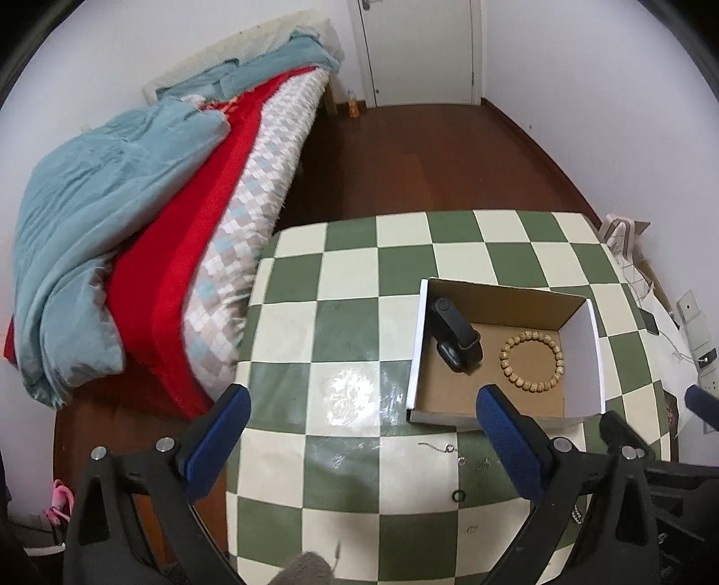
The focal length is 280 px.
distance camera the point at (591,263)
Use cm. ~30.0 centimeters
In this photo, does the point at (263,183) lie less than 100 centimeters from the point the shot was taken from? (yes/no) yes
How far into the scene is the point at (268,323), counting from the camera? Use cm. ~32.3 centimeters
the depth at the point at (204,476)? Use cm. ~6.2 centimeters
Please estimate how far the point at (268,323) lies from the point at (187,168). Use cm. ~45.4 centimeters
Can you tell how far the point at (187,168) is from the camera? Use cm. ~47.0 centimeters
